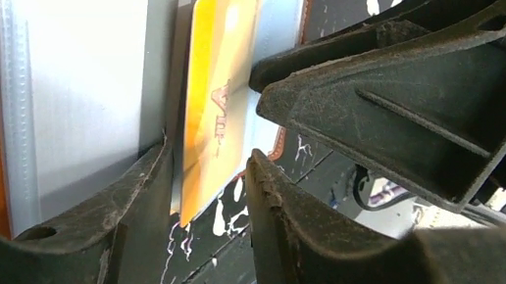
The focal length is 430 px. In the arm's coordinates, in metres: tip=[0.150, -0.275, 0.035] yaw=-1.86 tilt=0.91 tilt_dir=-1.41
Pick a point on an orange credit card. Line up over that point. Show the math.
Orange credit card: pixel (227, 11)
Going straight down, the gripper lands at: (186, 144)
Error right in the image: about 0.023 m
Error up in the image: about 0.044 m
Image right, in the arm's axes = (cos(yaw), sin(yaw)) = (cos(-1.86), sin(-1.86)) = (-0.285, -0.958)
Image up, in the arm's axes = (-sin(yaw), cos(yaw)) = (0.958, -0.285)
Move = error right * image right + error up * image up = 0.023 * (-0.285, -0.958) + 0.044 * (0.958, -0.285) = (0.036, -0.035) m
Target = tip + move = (0.150, -0.275) + (0.036, -0.035) = (0.186, -0.310) m
Length of the move = sqrt(0.036^2 + (-0.035)^2) = 0.050 m
Lined up before moving (within 0.02 m)? 0.050 >= 0.02, so no
